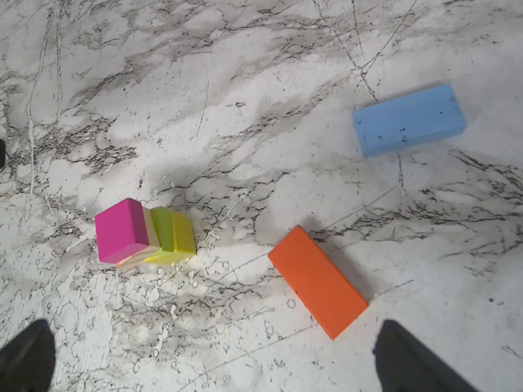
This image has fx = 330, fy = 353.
> If we drive the gripper forward 16 centimetres, do the fingertips go past the point where they'd be even with the orange slab @ (336, 304)?
Yes
> Which way, left or right, should the orange slab @ (336, 304) be dragged across the image to reach the blue slab @ (419, 118)?
right
> Looking at this shot, is the magenta cube @ (125, 231) on the right side of the fingertips?
No
